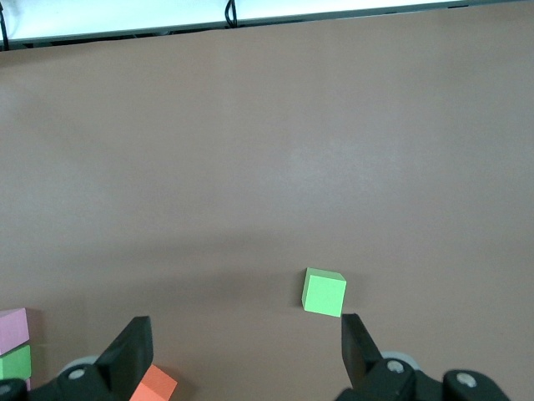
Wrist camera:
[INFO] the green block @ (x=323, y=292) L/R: Right
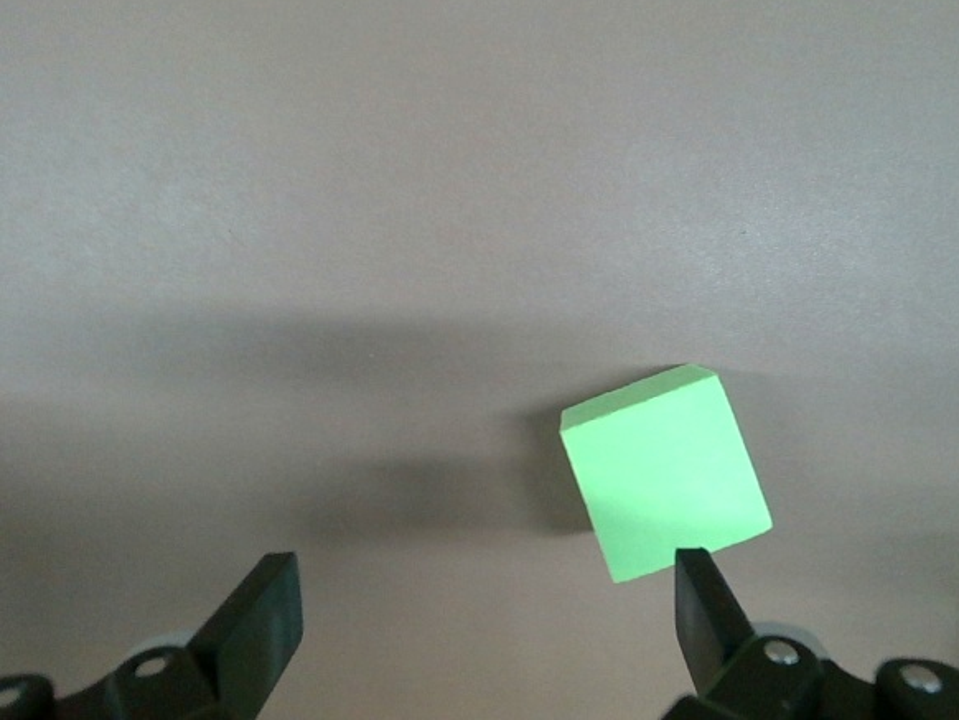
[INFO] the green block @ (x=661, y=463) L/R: Right
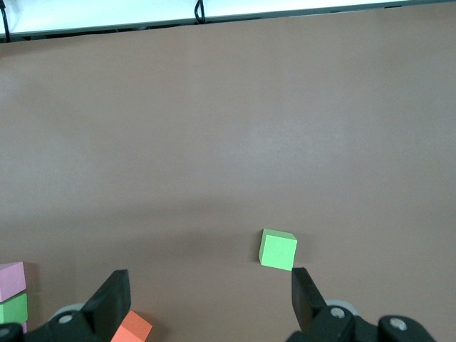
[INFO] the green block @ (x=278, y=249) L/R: Right
